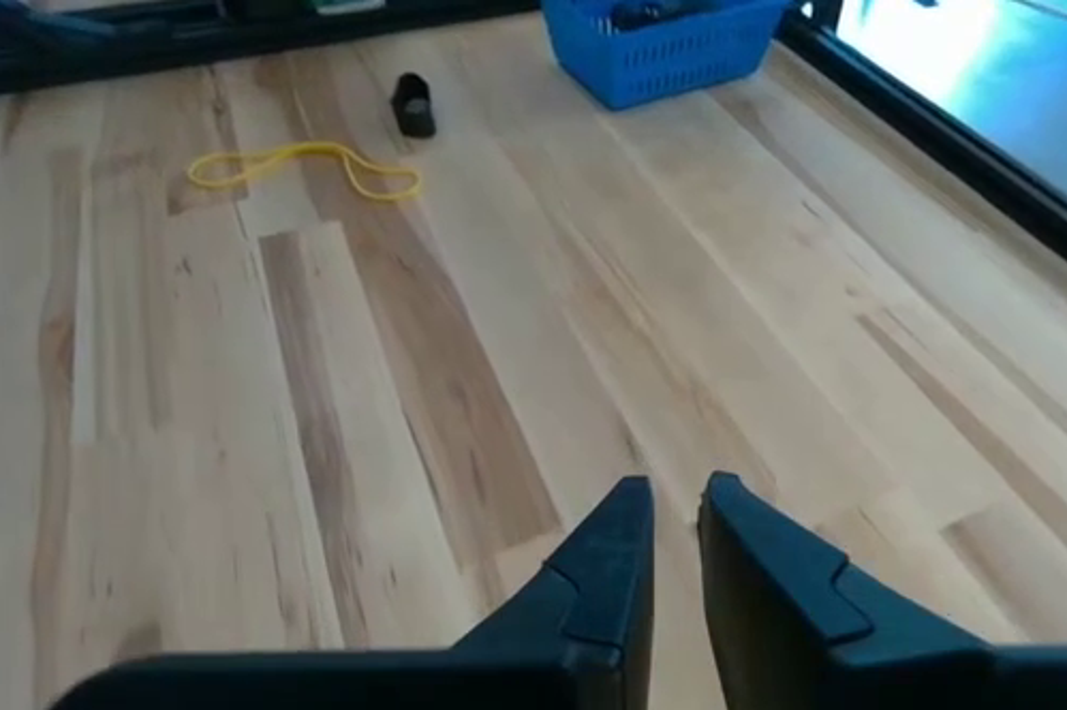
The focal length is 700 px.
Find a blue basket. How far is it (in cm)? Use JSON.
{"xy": [693, 52], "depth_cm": 46.5}
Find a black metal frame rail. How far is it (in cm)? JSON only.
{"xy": [13, 52], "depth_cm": 46.0}
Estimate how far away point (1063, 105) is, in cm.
220.8
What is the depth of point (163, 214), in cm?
38.8
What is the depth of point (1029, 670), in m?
0.04
